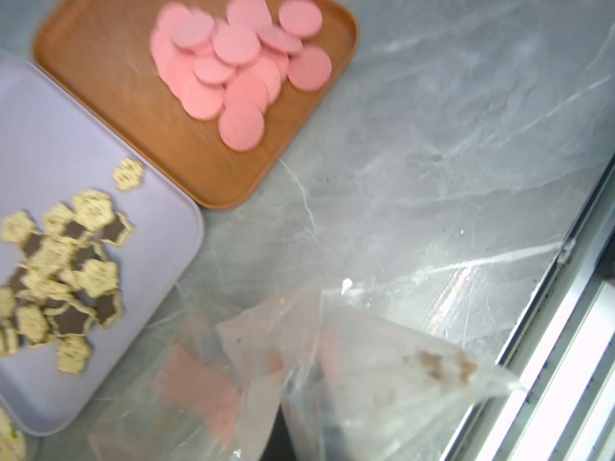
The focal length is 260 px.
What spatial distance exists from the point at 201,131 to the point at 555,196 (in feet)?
1.040

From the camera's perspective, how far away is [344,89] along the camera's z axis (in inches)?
9.72

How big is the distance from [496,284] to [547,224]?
0.208ft

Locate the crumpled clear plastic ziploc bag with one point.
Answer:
[366,379]

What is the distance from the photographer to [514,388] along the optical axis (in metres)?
0.196

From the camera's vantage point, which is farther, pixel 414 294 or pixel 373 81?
pixel 373 81

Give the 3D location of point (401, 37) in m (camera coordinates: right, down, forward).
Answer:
(0.092, -0.176, 0.248)

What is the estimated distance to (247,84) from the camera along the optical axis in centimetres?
24.1

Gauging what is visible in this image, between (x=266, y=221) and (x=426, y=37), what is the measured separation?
22.6cm

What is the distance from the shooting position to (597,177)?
0.693 feet

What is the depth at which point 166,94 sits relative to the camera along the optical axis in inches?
10.35

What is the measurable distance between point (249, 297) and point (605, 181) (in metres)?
0.308

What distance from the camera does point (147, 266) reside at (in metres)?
0.236

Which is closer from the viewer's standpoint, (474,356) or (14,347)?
(474,356)

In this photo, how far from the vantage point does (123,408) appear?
8.69 inches

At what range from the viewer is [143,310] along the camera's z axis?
0.230 m

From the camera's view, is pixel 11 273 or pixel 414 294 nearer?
pixel 414 294

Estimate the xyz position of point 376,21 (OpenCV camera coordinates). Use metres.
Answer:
(0.069, -0.195, 0.254)
